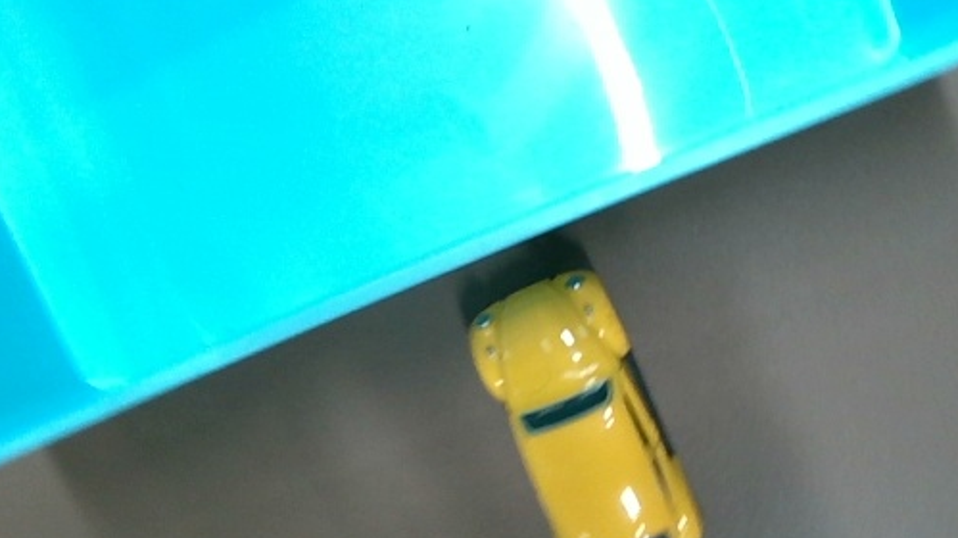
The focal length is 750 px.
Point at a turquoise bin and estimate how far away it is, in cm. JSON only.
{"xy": [223, 116], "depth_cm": 25.2}
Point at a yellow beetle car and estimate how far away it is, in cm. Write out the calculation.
Pixel: (548, 346)
Edge pixels: (526, 464), (652, 406)
Size in the image = √((652 - 526)² + (464 - 406)²) = 139 px
Actual size ≈ 4.3 cm
Depth = focal length · actual size / size in the image = 750 · 4.3 / 139 = 23.2 cm
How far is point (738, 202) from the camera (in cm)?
24.1
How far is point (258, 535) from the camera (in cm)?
27.5
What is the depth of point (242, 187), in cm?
25.5
